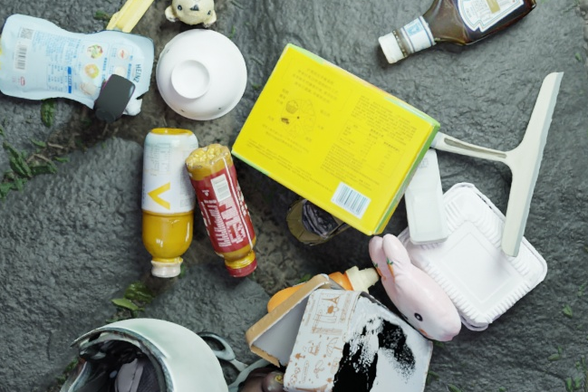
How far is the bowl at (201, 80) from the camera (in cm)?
104.6
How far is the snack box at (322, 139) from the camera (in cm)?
102.0
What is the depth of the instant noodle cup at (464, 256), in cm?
107.2
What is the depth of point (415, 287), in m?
1.027
